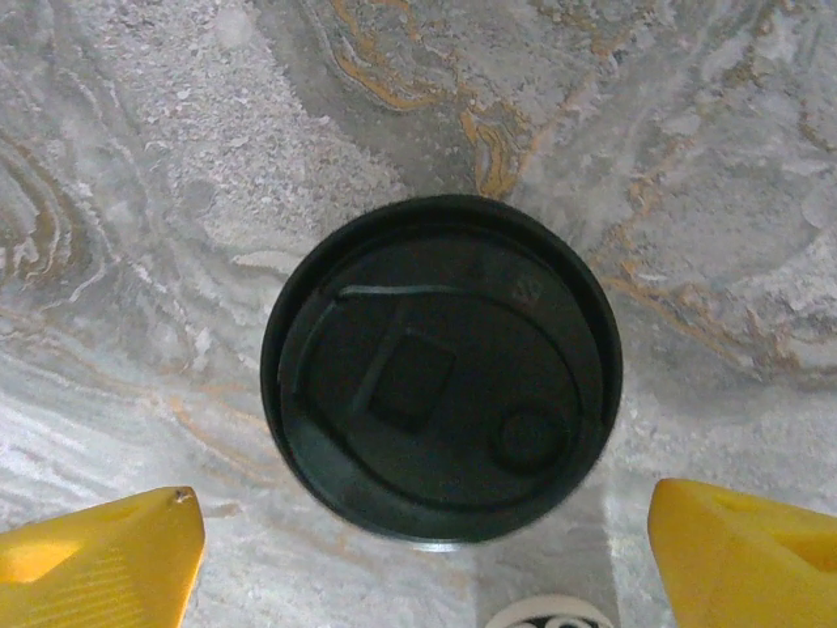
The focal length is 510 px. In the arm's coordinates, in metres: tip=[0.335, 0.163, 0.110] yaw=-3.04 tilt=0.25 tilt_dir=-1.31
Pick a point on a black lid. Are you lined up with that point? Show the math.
Black lid: at (442, 353)
Spot straight below the gripper: (429, 450)
Gap right in the picture ≈ 0.003 m
Gap up in the picture ≈ 0.022 m
Picture right, in the arm's axes = (cos(yaw), sin(yaw)) = (cos(-3.04), sin(-3.04)) = (-0.995, -0.101)
Picture up, in the arm's axes = (-sin(yaw), cos(yaw)) = (0.101, -0.995)
Move = gap right × picture right + gap up × picture up = 0.003 × (-0.995, -0.101) + 0.022 × (0.101, -0.995) = (-0.001, -0.022) m
Goal = tip + move = (0.335, 0.163) + (-0.001, -0.022) = (0.334, 0.141) m
Distance to move = √((-0.001)² + (-0.022)²) = 0.022 m
Lined up (within 0.02 m)? 0.022 ≥ 0.02, so no
